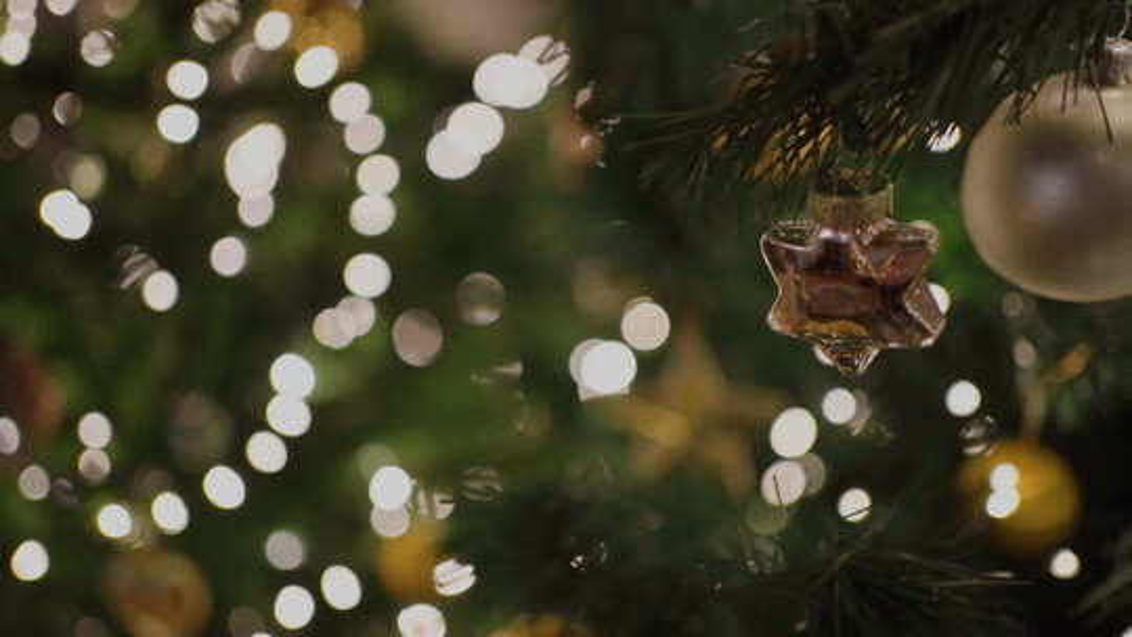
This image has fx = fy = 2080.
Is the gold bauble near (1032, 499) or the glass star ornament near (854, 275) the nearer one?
the glass star ornament
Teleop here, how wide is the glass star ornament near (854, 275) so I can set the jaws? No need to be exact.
approximately 2 inches
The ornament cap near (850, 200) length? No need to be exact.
approximately 1 inch
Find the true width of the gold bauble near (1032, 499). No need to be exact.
approximately 2 inches
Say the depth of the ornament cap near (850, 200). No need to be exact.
approximately 26 inches
